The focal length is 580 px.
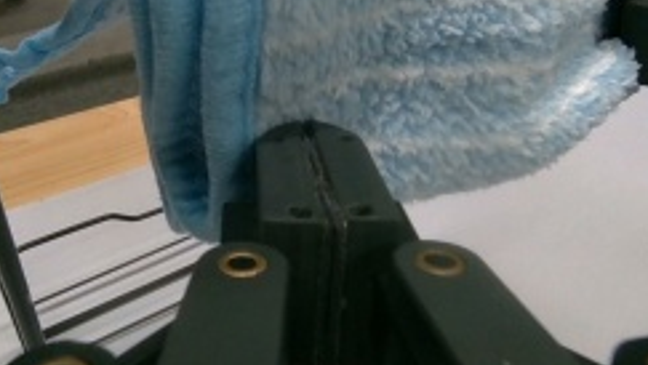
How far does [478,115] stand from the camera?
0.12 m

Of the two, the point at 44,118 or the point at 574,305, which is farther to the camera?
the point at 44,118

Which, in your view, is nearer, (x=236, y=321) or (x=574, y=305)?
(x=236, y=321)

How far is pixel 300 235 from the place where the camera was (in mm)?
78

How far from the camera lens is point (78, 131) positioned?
432mm

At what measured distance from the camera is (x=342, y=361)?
0.273 feet

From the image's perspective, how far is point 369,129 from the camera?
0.11 m

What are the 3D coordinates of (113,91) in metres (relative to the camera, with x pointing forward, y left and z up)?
(1.357, 0.519, 0.223)

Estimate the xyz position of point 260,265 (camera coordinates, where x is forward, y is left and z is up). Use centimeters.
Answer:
(7.0, 0.8, -1.0)

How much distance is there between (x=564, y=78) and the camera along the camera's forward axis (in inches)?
5.17

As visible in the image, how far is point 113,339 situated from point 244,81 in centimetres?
25.6

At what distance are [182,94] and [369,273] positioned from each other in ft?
0.14

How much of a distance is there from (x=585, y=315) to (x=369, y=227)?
0.36m

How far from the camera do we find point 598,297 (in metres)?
0.41

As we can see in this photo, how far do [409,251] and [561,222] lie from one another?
406 millimetres

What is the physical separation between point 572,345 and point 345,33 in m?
0.33

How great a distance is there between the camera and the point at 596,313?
1.295 ft

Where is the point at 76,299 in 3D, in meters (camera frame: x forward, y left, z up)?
(0.316, 0.140, -0.067)

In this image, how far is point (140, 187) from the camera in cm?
38.2

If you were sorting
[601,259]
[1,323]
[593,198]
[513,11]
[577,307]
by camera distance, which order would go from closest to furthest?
[513,11] < [1,323] < [577,307] < [601,259] < [593,198]

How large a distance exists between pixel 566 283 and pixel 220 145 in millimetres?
362

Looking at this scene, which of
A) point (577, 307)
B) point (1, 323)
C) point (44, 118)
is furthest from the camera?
point (44, 118)

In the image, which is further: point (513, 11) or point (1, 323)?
point (1, 323)
